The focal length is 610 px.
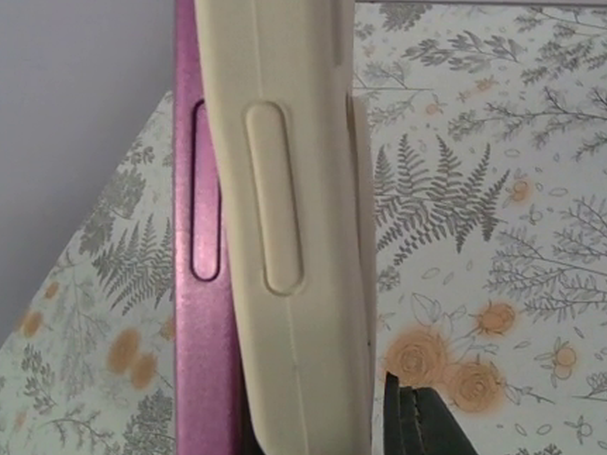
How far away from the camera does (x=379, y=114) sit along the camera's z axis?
470 mm

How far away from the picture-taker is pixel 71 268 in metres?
0.668

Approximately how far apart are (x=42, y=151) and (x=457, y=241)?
0.525m

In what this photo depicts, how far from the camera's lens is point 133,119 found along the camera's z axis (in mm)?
762

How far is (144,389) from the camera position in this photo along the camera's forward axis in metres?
0.501

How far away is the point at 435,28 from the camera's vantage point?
47.4 cm

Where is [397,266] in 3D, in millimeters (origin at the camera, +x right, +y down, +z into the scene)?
(63, 26, 394)

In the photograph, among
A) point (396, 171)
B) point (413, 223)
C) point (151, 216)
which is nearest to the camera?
point (413, 223)

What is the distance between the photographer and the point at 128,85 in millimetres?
747

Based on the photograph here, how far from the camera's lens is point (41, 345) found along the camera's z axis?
24.94 inches

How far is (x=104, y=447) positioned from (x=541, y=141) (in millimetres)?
405

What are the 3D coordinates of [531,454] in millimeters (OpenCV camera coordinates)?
(112, 112, 290)

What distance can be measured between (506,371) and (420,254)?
0.098 meters

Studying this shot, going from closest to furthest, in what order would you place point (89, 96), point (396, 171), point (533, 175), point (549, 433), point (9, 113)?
point (549, 433) → point (533, 175) → point (396, 171) → point (9, 113) → point (89, 96)

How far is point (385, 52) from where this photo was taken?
0.500 m

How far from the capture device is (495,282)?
1.129 ft

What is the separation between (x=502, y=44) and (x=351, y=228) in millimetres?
411

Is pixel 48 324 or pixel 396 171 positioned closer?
pixel 396 171

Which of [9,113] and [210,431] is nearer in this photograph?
[210,431]

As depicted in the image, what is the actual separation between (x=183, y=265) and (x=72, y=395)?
1.804ft

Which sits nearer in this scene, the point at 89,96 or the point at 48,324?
the point at 48,324

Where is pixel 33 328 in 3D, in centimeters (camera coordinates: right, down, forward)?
(-28.0, 10.5, 66.0)

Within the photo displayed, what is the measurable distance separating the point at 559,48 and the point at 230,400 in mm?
393
